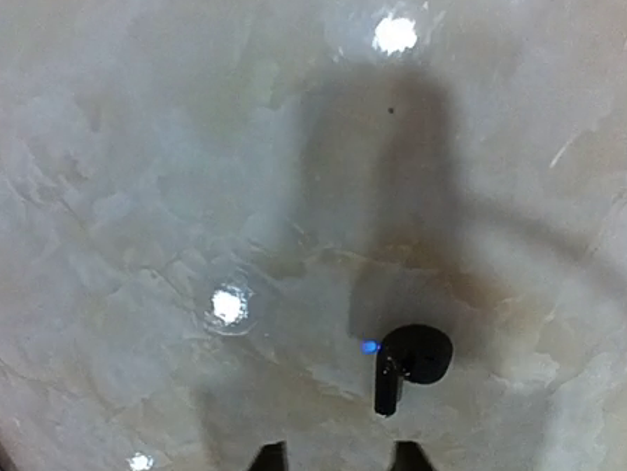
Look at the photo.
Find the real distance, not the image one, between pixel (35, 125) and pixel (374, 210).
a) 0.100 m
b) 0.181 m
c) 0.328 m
a
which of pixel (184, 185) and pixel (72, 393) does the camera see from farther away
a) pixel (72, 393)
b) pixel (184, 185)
a
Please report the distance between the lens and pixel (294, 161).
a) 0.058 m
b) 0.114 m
b
